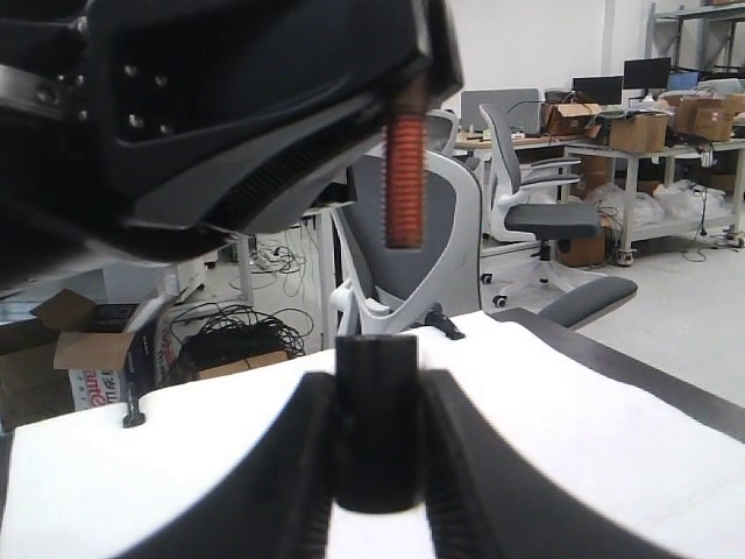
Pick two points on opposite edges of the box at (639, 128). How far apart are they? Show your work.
Physical span: about 19.5 cm
Opposite edges: (639, 114), (639, 151)
Span in the image = 151 - 114 = 37 px
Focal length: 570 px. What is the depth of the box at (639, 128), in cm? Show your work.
Distance from the camera = focal length * physical span / span in the image = 570 * 19.5 / 37 = 300.4 cm
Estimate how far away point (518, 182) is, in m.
2.780
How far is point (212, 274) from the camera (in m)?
3.443
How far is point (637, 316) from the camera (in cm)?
261.0
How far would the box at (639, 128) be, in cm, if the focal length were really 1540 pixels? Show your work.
Distance from the camera = focal length * physical span / span in the image = 1540 * 19.5 / 37 = 811.6 cm
